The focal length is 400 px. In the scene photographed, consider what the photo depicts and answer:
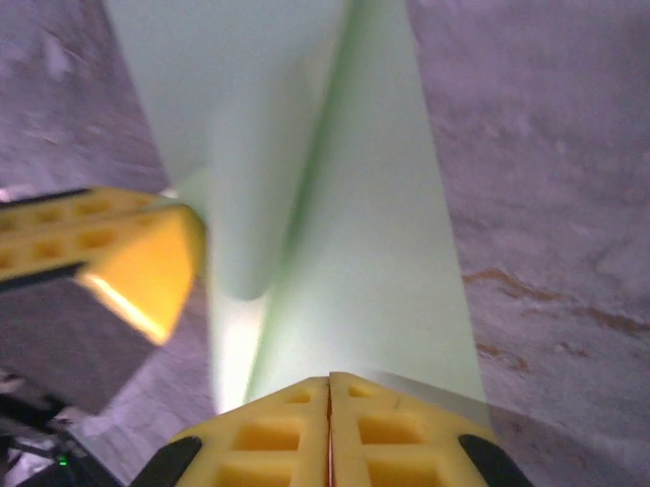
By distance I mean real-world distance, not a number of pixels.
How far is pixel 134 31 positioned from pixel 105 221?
0.209ft

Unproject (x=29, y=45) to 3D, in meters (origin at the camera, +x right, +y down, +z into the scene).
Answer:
(-0.140, -0.094, 0.185)

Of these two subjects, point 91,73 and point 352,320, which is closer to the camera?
point 352,320

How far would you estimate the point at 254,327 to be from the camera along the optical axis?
0.435ft

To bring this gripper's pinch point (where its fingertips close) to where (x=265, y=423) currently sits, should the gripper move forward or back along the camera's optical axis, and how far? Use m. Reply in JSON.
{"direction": "back", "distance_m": 0.022}

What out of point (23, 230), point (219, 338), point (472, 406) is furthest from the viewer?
point (219, 338)

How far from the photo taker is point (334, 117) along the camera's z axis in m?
0.089

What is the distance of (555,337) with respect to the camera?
0.072 m

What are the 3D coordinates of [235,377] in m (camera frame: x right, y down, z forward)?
(-0.035, 0.051, 0.151)

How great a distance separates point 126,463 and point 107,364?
25.2 cm

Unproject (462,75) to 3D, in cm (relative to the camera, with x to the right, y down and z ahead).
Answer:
(2.4, -3.0, 6.9)

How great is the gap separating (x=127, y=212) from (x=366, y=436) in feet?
0.313

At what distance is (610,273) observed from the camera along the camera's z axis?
2.50 inches

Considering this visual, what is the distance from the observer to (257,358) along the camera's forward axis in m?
0.137

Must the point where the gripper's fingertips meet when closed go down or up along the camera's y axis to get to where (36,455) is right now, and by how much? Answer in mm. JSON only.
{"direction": "down", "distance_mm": 182}

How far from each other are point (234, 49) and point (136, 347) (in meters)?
0.089

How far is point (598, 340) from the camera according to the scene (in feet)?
0.222

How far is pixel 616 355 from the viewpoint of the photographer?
67mm

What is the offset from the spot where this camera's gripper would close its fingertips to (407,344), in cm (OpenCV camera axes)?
(1.8, -1.1, 0.1)

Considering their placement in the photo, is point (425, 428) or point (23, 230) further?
point (23, 230)

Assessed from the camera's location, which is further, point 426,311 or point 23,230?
point 23,230

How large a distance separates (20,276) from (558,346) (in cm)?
12.1

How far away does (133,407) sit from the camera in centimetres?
25.1

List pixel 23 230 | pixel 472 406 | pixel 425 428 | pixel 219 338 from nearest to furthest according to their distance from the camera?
pixel 425 428 < pixel 472 406 < pixel 23 230 < pixel 219 338

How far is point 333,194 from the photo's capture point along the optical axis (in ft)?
0.313

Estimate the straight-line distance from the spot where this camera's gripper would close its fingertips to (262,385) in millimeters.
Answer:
56

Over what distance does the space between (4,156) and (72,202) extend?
0.669ft
